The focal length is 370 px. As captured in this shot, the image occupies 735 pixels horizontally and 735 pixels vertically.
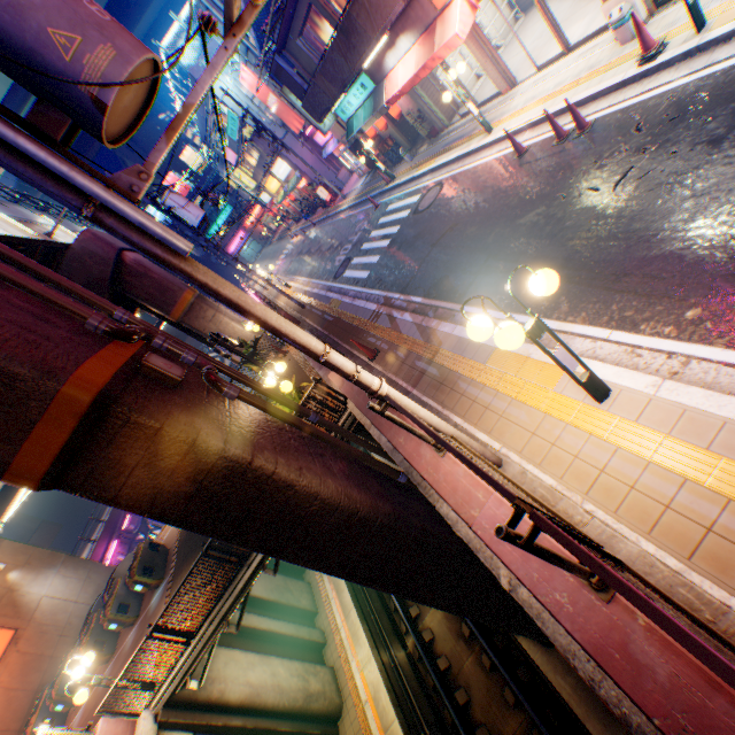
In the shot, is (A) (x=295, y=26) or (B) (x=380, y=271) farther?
(A) (x=295, y=26)

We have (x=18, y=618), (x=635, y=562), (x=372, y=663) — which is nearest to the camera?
(x=635, y=562)

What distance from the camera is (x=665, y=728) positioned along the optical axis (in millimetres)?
2238

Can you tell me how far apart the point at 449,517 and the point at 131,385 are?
461cm

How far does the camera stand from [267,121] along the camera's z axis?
27.7 meters

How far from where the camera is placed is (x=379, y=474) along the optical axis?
7.93m

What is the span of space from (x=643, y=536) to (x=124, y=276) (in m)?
18.6

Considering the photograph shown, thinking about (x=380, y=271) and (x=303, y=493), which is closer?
(x=303, y=493)

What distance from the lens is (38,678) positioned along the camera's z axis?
15.8m

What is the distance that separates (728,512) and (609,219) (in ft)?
16.5

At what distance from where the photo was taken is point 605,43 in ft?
29.7

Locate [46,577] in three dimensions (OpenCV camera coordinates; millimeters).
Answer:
(-17169, 11210, 19656)

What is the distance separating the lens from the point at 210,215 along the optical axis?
72.2 metres

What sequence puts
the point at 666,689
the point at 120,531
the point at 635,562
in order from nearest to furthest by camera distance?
the point at 666,689 → the point at 635,562 → the point at 120,531

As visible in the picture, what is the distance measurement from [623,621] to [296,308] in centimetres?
2018

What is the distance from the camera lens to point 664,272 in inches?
200

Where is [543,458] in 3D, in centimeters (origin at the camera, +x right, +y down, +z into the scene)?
(232, 120, 484)

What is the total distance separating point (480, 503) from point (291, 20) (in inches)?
774

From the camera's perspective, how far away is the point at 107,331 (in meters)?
5.25

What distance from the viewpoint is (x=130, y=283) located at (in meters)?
15.7

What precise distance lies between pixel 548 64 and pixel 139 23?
50878 mm

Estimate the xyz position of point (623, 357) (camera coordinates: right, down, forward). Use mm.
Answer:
(3411, -130, 4906)

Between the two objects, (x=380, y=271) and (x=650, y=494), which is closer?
(x=650, y=494)
